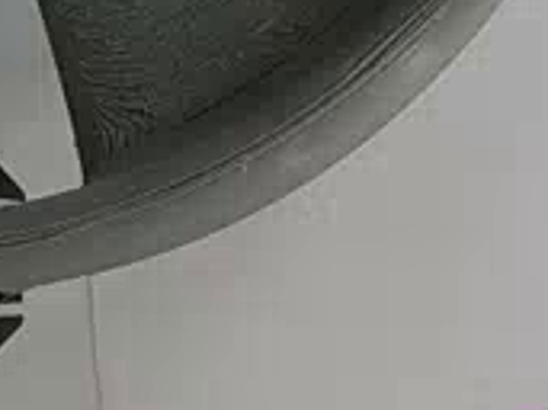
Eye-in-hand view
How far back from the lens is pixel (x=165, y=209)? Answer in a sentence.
Pixel (x=165, y=209) is at a depth of 11.4 cm.
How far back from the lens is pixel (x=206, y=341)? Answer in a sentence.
Pixel (x=206, y=341) is at a depth of 40.2 cm.
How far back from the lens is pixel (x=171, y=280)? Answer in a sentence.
Pixel (x=171, y=280) is at a depth of 40.9 cm.
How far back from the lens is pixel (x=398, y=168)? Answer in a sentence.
Pixel (x=398, y=168) is at a depth of 40.4 cm.
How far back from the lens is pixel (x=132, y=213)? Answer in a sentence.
Pixel (x=132, y=213) is at a depth of 11.3 cm.
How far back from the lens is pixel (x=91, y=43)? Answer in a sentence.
Pixel (x=91, y=43) is at a depth of 13.9 cm.
